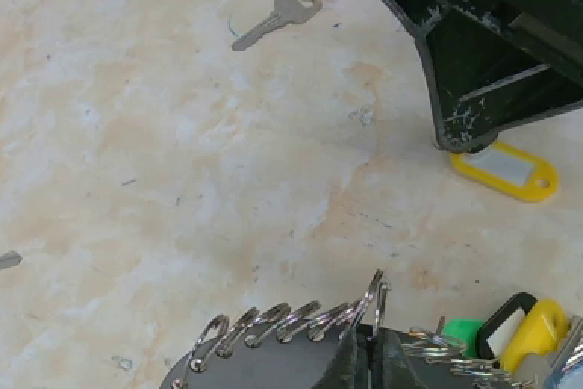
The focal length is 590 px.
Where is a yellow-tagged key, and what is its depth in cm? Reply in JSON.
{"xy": [541, 330], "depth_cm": 20.9}
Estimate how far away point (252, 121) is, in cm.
29.0
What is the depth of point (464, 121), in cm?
23.2
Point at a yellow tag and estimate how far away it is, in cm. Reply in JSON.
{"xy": [518, 173], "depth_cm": 25.4}
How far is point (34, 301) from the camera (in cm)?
26.7
